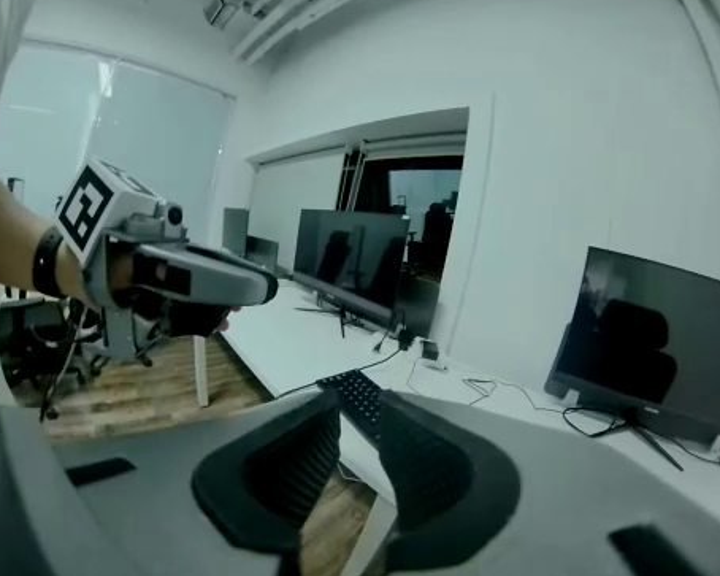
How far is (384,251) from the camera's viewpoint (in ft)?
2.642

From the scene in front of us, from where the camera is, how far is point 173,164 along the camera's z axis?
5.534 ft

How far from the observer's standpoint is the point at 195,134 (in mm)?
1725

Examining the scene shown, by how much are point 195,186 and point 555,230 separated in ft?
8.845

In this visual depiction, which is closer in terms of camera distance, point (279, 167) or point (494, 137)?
point (494, 137)

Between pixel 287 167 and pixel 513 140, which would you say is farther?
pixel 287 167

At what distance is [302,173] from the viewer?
5.939 ft

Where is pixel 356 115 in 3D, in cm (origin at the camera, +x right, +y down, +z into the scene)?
(-2.2, -104.6, 124.1)

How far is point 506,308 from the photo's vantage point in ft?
2.630

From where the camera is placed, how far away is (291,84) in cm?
172.2

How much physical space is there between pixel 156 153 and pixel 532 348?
291.6 cm

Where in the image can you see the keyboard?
(359,391)

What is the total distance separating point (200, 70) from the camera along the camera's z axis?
148.6 centimetres

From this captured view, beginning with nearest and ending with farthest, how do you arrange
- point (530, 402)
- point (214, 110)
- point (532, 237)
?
1. point (530, 402)
2. point (532, 237)
3. point (214, 110)

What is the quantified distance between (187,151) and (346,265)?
2107 millimetres

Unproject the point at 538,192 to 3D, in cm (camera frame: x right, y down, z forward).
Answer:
(65.2, -33.8, 71.2)

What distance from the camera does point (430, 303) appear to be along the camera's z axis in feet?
2.892

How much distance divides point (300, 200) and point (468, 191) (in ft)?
4.483
